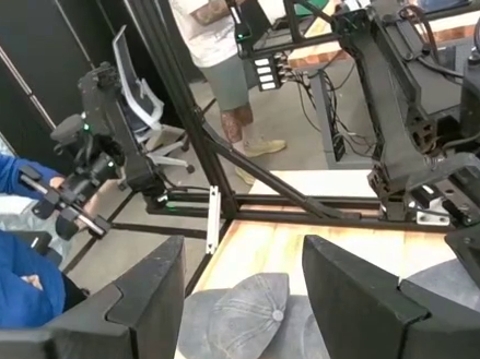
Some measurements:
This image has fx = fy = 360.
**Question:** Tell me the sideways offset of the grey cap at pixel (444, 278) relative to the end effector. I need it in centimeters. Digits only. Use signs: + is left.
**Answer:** -19.0

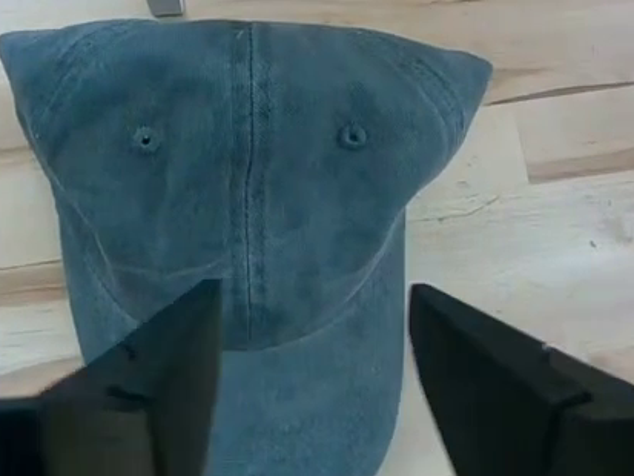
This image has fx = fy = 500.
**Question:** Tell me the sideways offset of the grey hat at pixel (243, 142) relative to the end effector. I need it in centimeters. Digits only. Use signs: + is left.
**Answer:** 2.0

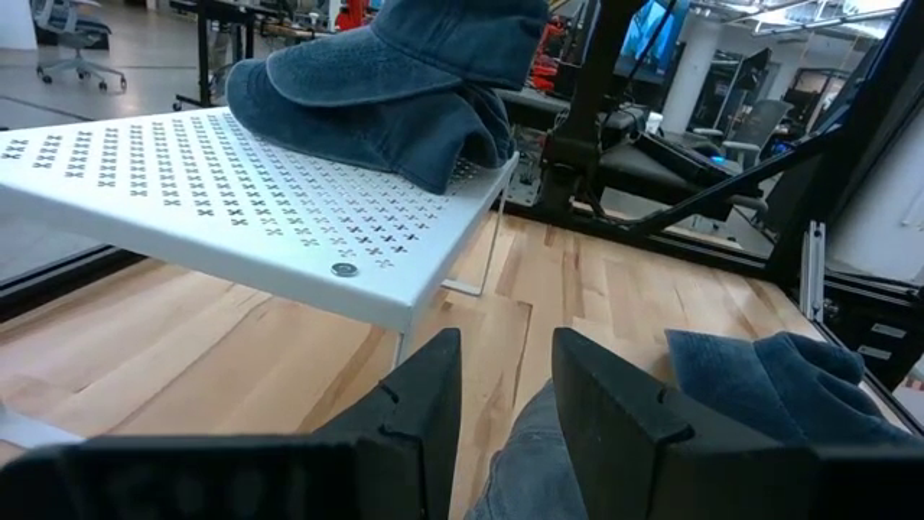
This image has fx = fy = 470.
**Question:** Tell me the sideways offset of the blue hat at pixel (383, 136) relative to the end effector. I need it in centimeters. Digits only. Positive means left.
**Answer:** 6.5

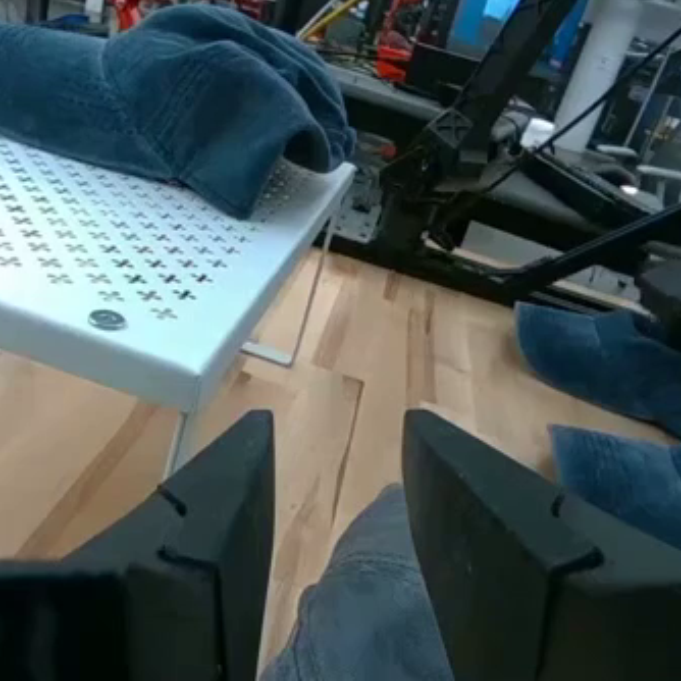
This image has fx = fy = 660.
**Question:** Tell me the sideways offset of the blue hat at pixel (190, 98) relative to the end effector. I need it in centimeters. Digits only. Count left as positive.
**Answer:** 5.1

